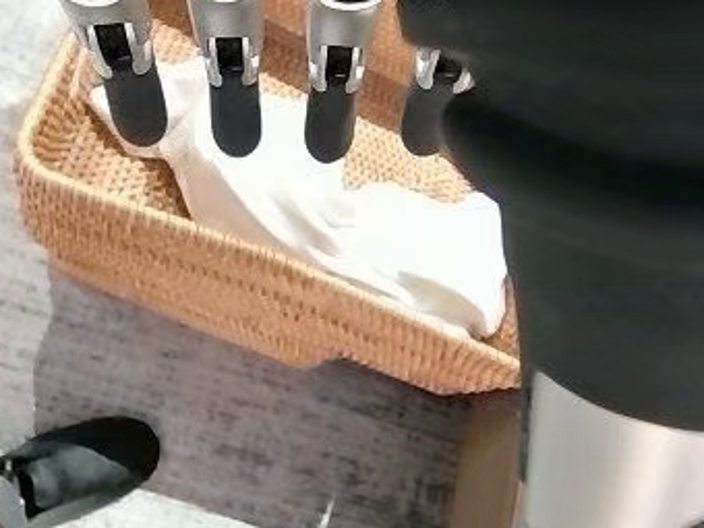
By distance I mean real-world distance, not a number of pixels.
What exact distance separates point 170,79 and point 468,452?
1.159 ft

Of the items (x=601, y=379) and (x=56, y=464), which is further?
(x=56, y=464)

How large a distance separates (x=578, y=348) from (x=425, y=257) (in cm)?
40.5

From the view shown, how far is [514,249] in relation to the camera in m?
0.07

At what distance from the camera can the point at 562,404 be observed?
0.239 ft

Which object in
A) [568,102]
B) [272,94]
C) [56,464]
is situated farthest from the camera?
[272,94]

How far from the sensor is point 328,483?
0.58 meters

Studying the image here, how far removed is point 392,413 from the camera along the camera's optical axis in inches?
24.72

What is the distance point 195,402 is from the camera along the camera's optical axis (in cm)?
54.9

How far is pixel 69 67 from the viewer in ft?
1.22

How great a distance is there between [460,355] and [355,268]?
0.302ft

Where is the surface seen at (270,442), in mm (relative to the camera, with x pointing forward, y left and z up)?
(567, 74, -161)

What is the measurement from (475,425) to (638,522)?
0.45 metres

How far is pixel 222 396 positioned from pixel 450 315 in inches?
8.61

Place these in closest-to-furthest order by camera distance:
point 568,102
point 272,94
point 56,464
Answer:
point 568,102 < point 56,464 < point 272,94

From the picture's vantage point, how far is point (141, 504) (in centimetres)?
50.6

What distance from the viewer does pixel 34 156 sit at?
1.116 ft

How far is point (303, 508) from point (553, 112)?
1.827 ft

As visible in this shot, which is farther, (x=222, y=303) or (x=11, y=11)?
(x=11, y=11)

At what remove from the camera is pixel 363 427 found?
610 millimetres

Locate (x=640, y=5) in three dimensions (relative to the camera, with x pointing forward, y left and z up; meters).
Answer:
(0.048, -0.020, 0.018)

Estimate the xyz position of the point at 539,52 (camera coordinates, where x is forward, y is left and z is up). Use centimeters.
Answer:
(5.5, -1.5, 1.7)

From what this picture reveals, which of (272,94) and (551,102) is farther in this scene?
(272,94)
